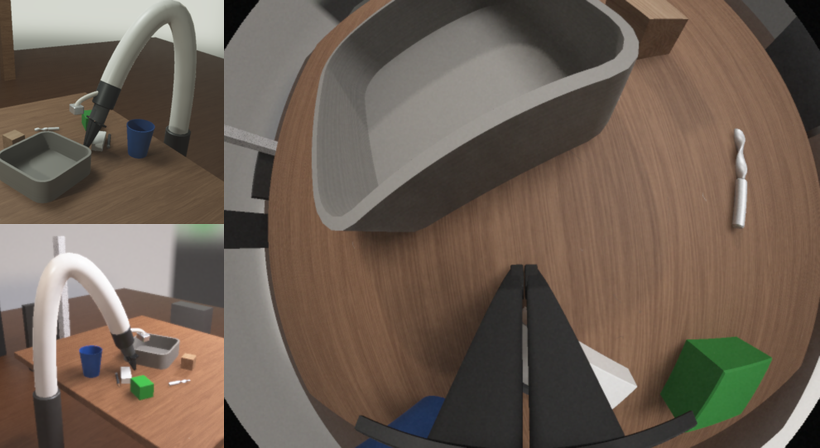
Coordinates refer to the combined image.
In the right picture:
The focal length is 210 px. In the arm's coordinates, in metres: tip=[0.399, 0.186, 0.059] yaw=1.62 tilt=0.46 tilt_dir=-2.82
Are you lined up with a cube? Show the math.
Cube: pixel (650, 27)
Going straight down, the gripper lands at: (525, 269)
Error right in the image: about 0.097 m
Error up in the image: about 0.162 m
Image right, in the arm's axes = (cos(yaw), sin(yaw)) = (cos(1.62), sin(1.62)) = (-0.049, 0.999)
Image up, in the arm's axes = (-sin(yaw), cos(yaw)) = (-0.999, -0.049)
Move = error right * image right + error up * image up = 0.097 * (-0.049, 0.999) + 0.162 * (-0.999, -0.049) = (-0.167, 0.089) m
Goal = tip + move = (0.399, 0.186) + (-0.167, 0.089) = (0.232, 0.275) m
Distance to move = sqrt((-0.167)^2 + 0.089^2) = 0.189 m
Lined up (within 0.02 m)? 0.189 >= 0.02, so no
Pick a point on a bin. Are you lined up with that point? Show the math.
Bin: pixel (450, 87)
Going straight down, the gripper lands at: (525, 269)
Error right in the image: about -0.057 m
Error up in the image: about 0.139 m
Image right, in the arm's axes = (cos(yaw), sin(yaw)) = (cos(1.62), sin(1.62)) = (-0.049, 0.999)
Image up, in the arm's axes = (-sin(yaw), cos(yaw)) = (-0.999, -0.049)
Move = error right * image right + error up * image up = -0.057 * (-0.049, 0.999) + 0.139 * (-0.999, -0.049) = (-0.136, -0.064) m
Goal = tip + move = (0.399, 0.186) + (-0.136, -0.064) = (0.263, 0.122) m
Distance to move = sqrt((-0.136)^2 + (-0.064)^2) = 0.150 m
Lined up (within 0.02 m)? 0.150 >= 0.02, so no
